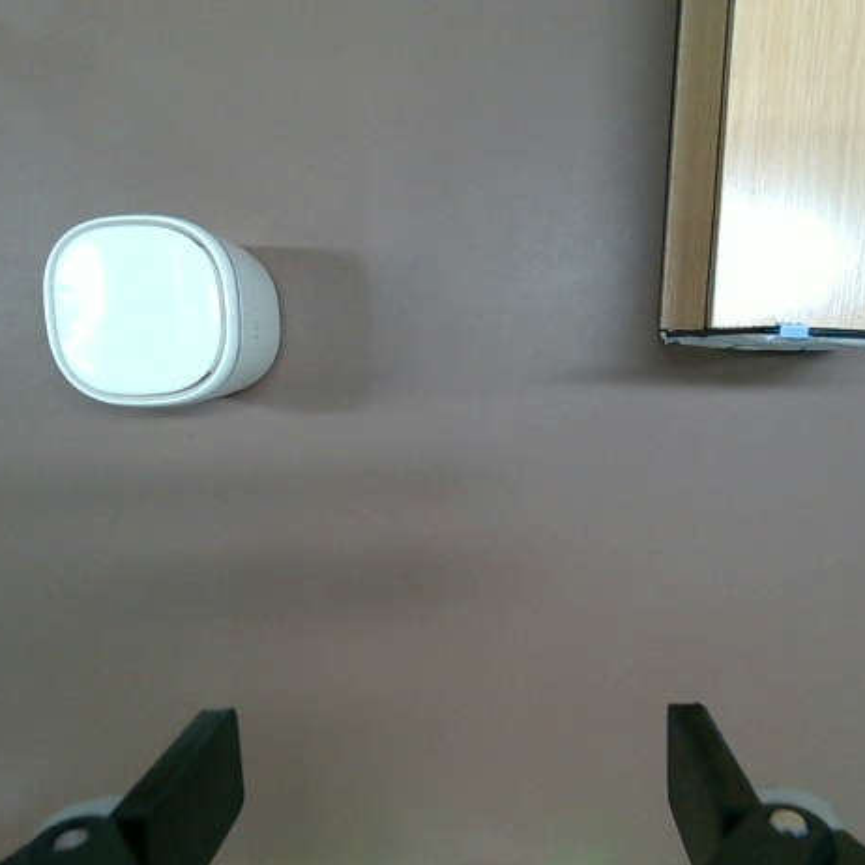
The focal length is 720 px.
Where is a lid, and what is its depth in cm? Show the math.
Position in the image: (133, 294)
Edges: (47, 308), (223, 308)
Apparent size = 223 - 47 = 176 px
Real size: about 12.3 cm
Distance = focal length * real size / apparent size = 720 * 12.3 / 176 = 50.3 cm
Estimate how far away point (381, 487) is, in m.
0.650
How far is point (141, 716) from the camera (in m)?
0.679
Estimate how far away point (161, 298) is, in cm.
49.1
